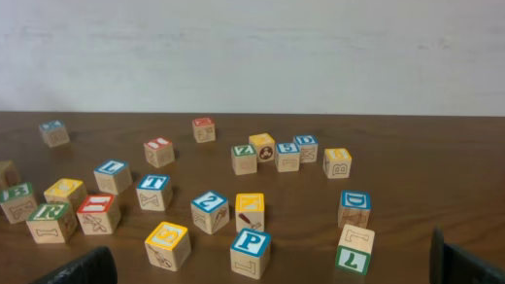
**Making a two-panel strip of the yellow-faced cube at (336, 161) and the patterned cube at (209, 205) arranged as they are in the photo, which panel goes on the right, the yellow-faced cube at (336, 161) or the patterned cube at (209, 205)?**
The yellow-faced cube.

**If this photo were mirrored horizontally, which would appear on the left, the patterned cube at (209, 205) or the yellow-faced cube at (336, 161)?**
The yellow-faced cube.

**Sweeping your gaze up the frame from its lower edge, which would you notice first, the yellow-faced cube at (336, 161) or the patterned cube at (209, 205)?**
The patterned cube.

